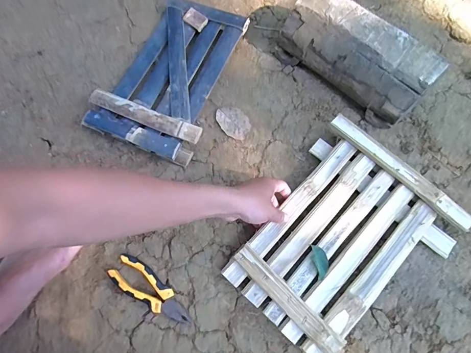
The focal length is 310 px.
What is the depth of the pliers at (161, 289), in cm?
49.7
